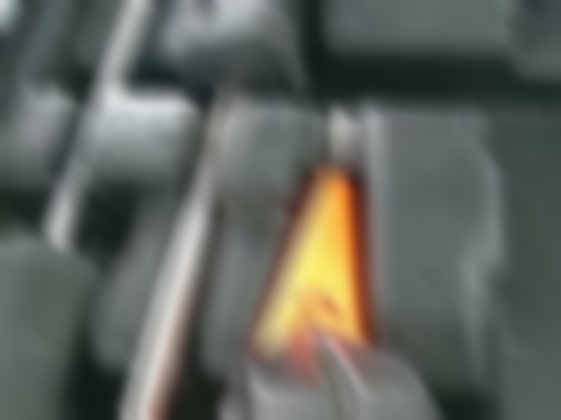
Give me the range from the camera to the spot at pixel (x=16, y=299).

roughly 115 mm

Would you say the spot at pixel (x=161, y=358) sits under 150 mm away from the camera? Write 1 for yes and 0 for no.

1

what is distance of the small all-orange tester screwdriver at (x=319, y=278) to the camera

roughly 115 mm

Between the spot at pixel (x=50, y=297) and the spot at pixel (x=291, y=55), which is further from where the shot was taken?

the spot at pixel (x=291, y=55)

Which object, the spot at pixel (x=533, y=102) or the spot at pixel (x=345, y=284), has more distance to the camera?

the spot at pixel (x=533, y=102)

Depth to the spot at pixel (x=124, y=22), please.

roughly 165 mm

